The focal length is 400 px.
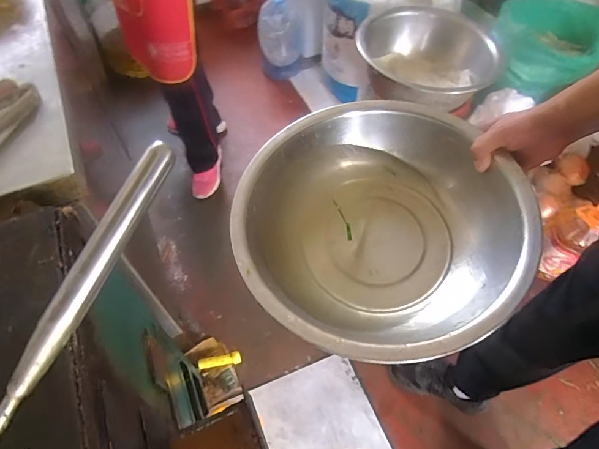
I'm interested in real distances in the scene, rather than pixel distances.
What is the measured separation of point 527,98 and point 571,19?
34.8 centimetres

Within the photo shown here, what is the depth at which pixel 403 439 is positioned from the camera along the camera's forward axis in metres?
1.172

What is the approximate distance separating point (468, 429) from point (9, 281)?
1.329 meters

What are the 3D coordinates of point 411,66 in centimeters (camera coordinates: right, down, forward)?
(38.6, -54.2, 137.4)

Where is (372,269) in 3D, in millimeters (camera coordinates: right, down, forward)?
(93, 58, 512)

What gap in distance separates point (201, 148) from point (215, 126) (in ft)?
0.517

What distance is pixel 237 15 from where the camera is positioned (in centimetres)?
241.8

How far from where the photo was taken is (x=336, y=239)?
1.732ft

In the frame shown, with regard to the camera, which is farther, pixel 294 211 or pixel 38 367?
pixel 294 211

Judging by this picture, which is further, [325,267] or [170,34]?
[170,34]

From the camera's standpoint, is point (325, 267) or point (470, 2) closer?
point (325, 267)

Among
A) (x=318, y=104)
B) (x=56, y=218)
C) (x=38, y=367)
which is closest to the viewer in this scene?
(x=38, y=367)

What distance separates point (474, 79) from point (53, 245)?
4.385 ft

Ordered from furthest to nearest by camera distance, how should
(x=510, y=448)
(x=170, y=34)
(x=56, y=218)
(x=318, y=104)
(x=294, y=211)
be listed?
(x=318, y=104)
(x=170, y=34)
(x=510, y=448)
(x=294, y=211)
(x=56, y=218)

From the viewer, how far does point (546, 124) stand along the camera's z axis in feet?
1.528

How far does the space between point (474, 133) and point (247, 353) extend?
100.7 cm

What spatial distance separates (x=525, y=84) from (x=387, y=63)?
47.2 cm

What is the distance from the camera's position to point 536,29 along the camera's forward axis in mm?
1377

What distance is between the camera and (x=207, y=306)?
1.350 meters

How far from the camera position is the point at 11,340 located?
353 millimetres

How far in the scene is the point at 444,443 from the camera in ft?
3.941

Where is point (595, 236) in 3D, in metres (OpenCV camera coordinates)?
(0.891, 0.036, 1.202)

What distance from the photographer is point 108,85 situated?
1.795m
